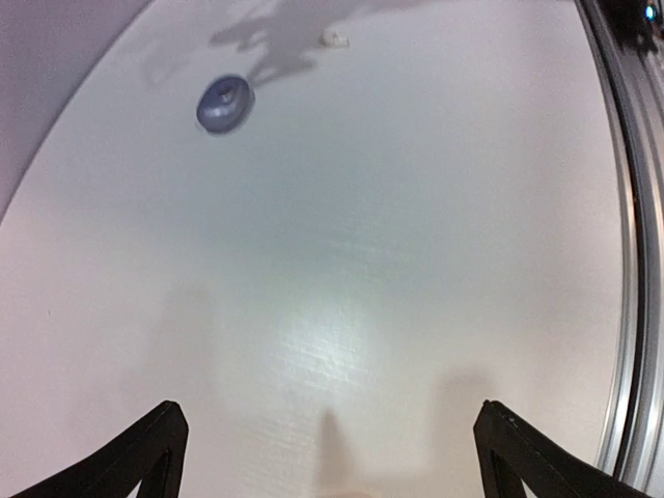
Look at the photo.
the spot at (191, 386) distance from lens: 9.2 inches
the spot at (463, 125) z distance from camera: 11.0 inches
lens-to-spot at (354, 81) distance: 12.4 inches
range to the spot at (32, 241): 12.5 inches
